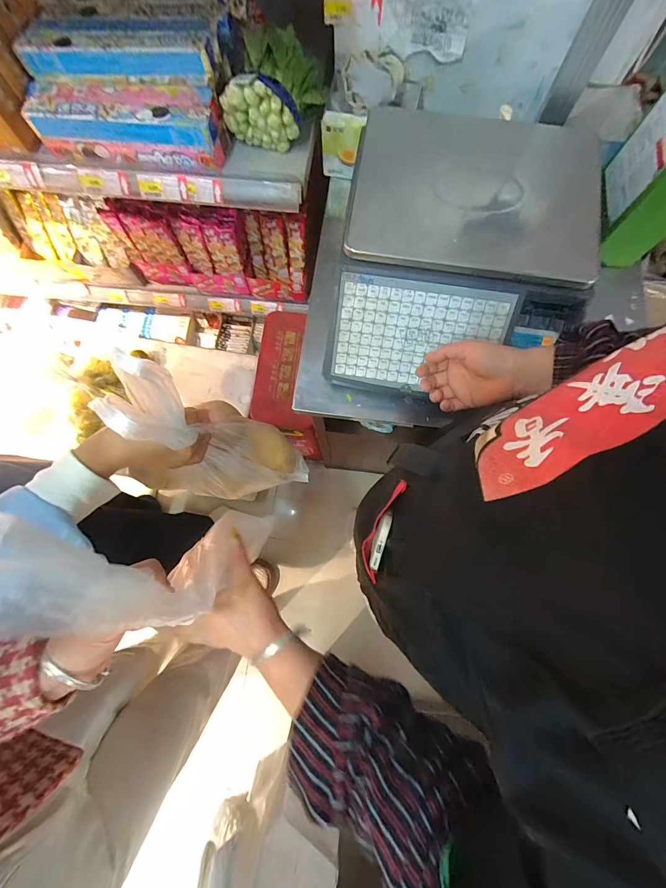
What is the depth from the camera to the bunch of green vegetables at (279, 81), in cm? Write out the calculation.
Opposite edges: (275, 26), (275, 152)
Real size across the view: about 20.3 cm
Size in pixels = 152 - 26 = 126 px
Focal length: about 350 px
Distance from the camera = focal length * real size / size in pixels = 350 * 20.3 / 126 = 56.4 cm
